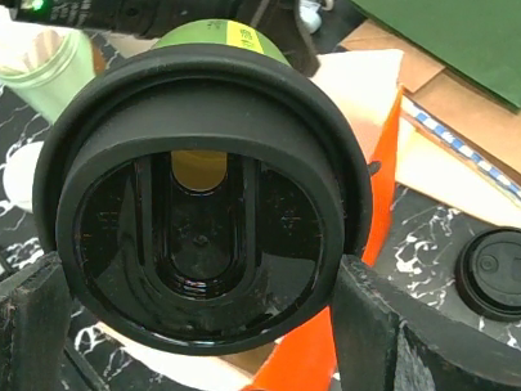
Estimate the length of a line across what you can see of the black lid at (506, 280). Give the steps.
True size ≈ 8.6 cm
Endpoints: (506, 228), (506, 320)
Size in the image = 320 − 228 = 92 px
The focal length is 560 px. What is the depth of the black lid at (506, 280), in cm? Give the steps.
Depth = focal length × true size ÷ size in the image = 560 × 8.6 ÷ 92 = 52.3 cm
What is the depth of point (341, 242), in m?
0.134
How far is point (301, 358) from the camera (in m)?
0.452
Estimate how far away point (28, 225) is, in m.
0.702
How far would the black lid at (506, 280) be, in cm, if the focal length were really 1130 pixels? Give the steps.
Depth = focal length × true size ÷ size in the image = 1130 × 8.6 ÷ 92 = 105.6 cm
